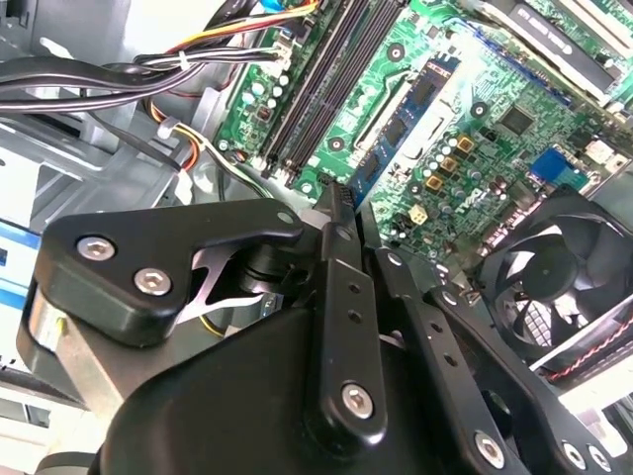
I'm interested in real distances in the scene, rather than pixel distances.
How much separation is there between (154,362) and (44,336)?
1.00 inches

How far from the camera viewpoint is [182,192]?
0.775ft

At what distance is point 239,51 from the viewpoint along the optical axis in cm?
21.5

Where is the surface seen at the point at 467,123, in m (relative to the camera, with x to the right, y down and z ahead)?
(0.112, -0.081, 0.287)

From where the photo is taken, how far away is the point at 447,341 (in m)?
0.09

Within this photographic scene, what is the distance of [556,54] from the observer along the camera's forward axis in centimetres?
19.4

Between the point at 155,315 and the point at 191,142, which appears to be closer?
the point at 155,315

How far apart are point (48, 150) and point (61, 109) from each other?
0.084 feet

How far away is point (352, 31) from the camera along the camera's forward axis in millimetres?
250

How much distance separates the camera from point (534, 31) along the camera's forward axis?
0.19m

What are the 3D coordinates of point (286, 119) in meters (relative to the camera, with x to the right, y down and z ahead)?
(-0.020, -0.081, 0.275)

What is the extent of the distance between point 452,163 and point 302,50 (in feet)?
0.45

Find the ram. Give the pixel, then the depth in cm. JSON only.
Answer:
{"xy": [401, 124], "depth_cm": 15.4}

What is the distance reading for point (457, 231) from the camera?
0.34 meters

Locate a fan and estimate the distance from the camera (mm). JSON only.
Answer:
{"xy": [554, 286], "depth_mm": 235}

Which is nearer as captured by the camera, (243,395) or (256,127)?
(243,395)

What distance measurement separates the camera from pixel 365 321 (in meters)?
0.09

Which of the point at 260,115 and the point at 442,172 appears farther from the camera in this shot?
the point at 442,172

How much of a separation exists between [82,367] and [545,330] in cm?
24.6
